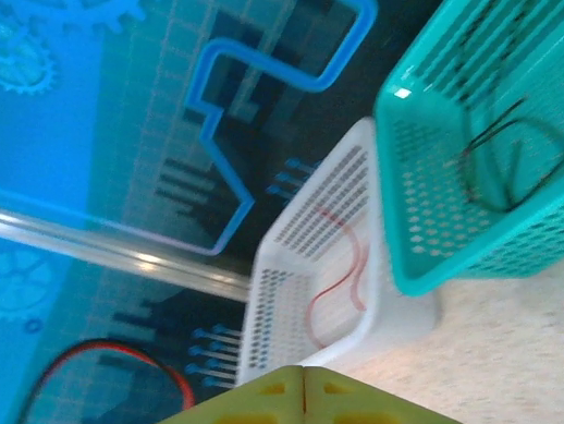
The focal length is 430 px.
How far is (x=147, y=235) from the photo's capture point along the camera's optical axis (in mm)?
854

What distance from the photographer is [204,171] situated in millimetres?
675

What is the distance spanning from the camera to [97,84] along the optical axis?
1.845 ft

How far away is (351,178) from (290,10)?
0.690ft

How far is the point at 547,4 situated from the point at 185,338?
2.584 feet

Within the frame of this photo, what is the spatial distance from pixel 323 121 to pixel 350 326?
0.892 ft

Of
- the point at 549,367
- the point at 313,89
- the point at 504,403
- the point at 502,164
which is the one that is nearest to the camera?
the point at 549,367

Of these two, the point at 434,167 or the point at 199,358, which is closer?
the point at 434,167

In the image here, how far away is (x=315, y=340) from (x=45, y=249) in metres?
0.57

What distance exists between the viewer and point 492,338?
1.129 feet

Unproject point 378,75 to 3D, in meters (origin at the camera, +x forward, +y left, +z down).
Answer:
(0.496, -0.112, -0.157)

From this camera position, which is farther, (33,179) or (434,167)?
(33,179)

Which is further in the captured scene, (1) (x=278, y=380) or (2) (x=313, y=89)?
(2) (x=313, y=89)

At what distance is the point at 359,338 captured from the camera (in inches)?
13.49

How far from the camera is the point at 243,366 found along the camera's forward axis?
0.60 meters

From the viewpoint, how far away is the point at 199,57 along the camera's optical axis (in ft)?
1.67

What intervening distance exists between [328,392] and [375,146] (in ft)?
1.25

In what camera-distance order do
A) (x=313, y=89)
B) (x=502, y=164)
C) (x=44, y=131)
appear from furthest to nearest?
1. (x=44, y=131)
2. (x=313, y=89)
3. (x=502, y=164)

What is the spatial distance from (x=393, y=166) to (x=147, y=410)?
0.66 meters

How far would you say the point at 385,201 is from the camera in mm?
372

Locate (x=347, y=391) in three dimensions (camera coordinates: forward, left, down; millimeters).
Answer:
(76, -12, 33)

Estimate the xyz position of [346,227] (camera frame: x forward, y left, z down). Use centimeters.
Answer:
(62.2, -9.5, 2.3)

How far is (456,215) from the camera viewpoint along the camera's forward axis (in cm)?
36.9
